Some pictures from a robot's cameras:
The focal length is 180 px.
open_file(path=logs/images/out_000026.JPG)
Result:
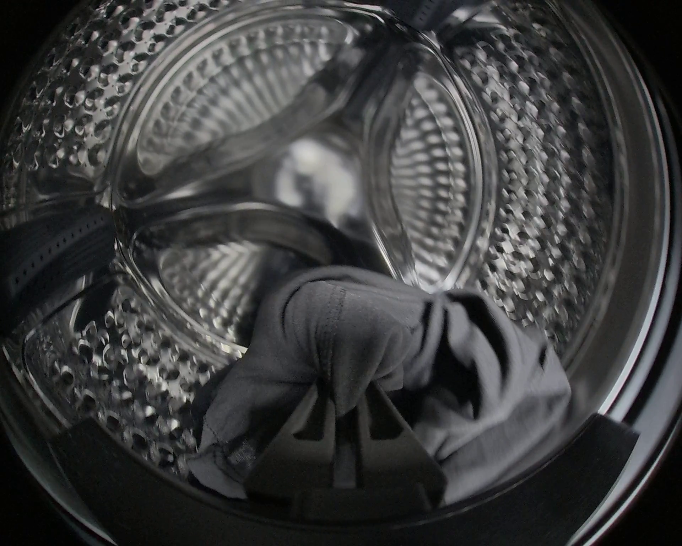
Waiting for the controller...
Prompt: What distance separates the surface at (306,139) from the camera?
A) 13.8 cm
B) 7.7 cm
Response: A

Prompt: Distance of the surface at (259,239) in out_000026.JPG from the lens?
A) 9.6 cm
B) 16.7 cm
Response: B

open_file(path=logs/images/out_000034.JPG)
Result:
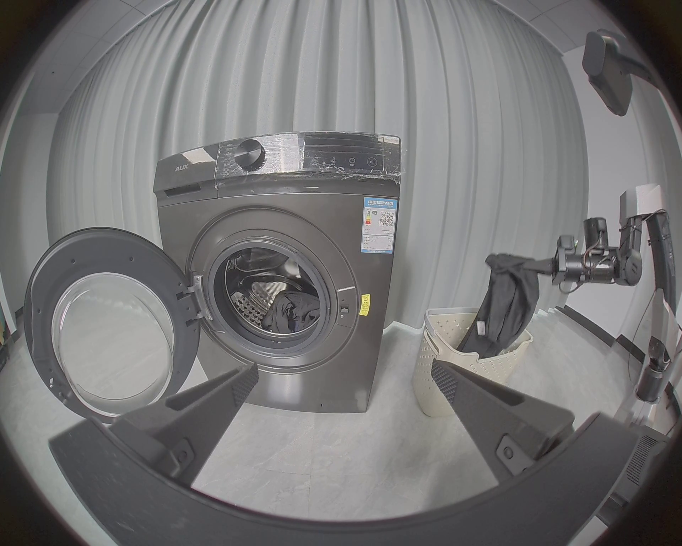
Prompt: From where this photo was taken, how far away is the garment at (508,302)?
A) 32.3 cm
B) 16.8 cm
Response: A

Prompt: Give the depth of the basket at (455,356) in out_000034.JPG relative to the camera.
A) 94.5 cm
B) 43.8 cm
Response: B

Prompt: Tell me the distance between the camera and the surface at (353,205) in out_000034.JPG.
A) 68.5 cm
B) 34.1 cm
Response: B

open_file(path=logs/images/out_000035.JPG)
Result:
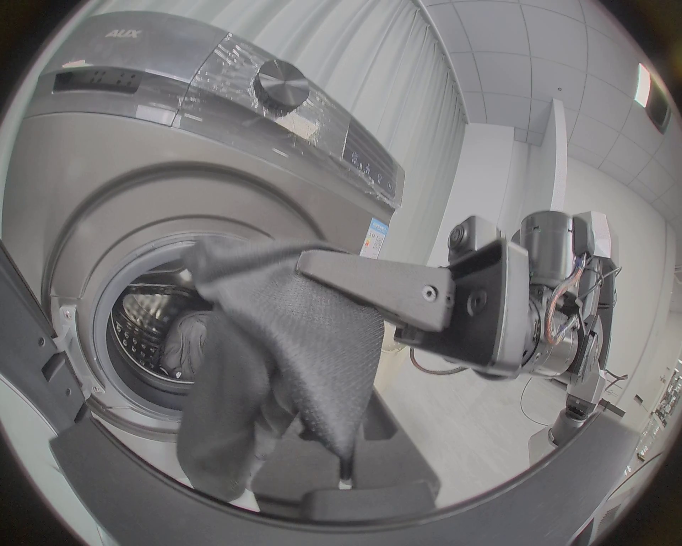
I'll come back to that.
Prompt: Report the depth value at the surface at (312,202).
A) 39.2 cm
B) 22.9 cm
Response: B

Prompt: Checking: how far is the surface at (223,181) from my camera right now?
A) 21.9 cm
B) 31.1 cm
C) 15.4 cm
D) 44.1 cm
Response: C

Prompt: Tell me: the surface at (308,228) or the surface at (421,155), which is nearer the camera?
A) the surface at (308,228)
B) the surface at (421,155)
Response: A

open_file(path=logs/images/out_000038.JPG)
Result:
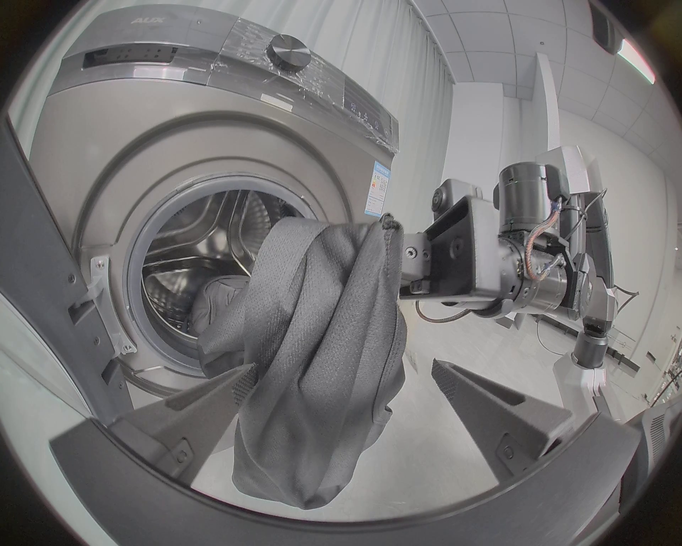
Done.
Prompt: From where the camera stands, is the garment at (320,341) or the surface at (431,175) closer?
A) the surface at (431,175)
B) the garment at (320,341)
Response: B

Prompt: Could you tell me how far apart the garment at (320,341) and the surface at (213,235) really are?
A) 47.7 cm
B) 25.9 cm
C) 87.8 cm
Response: A

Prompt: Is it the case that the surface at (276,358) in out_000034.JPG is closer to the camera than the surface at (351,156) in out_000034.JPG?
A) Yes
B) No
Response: B

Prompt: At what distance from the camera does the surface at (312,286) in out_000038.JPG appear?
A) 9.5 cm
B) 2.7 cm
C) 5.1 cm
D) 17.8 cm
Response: A

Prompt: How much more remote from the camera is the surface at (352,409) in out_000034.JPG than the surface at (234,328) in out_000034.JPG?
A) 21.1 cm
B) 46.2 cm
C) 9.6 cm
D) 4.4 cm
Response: C

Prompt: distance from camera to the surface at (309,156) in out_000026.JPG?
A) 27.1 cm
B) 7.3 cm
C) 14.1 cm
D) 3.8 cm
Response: C

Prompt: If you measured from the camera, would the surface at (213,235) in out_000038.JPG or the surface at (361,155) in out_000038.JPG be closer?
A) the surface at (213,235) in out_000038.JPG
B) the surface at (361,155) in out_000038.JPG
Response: B

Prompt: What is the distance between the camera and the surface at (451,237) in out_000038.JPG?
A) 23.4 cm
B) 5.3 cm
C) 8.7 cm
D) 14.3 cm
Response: C

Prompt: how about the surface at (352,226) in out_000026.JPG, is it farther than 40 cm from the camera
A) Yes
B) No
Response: B

